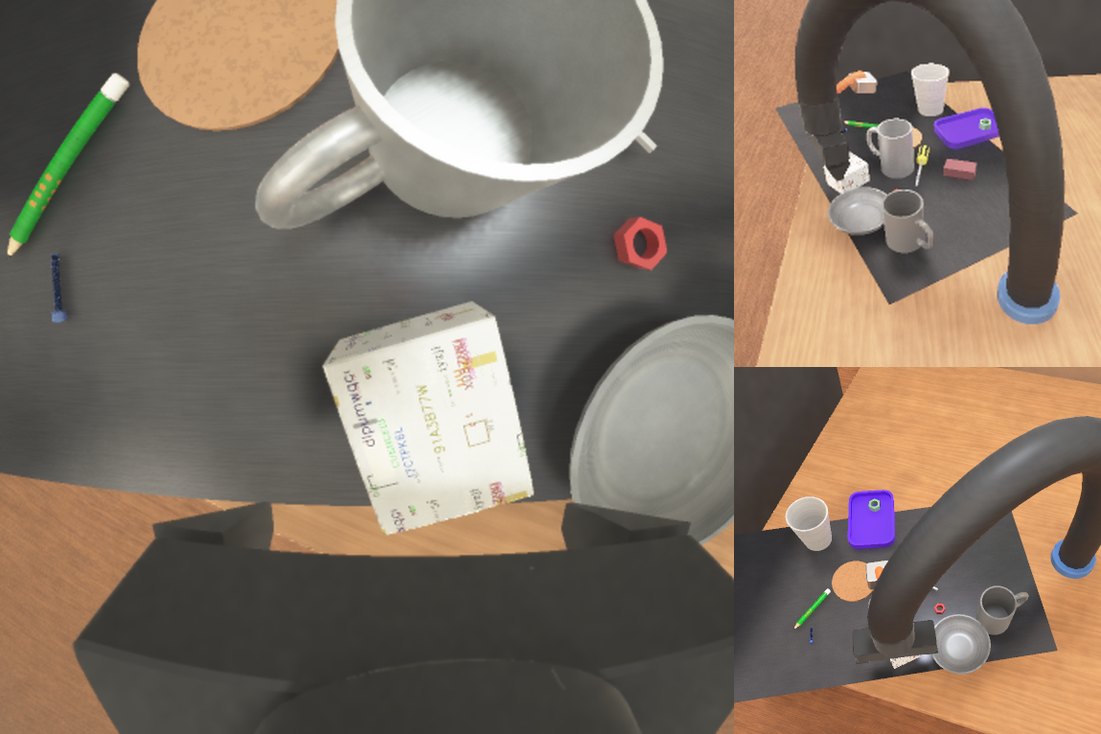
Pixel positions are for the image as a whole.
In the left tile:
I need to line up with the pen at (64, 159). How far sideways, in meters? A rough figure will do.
Left: 0.16m
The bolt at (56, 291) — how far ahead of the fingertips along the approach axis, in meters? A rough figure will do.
0.05m
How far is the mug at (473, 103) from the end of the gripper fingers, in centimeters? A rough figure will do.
16cm
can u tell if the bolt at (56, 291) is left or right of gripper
Left
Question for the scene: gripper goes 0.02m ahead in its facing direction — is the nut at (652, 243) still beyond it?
Yes
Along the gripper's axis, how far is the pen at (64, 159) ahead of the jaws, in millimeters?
41mm
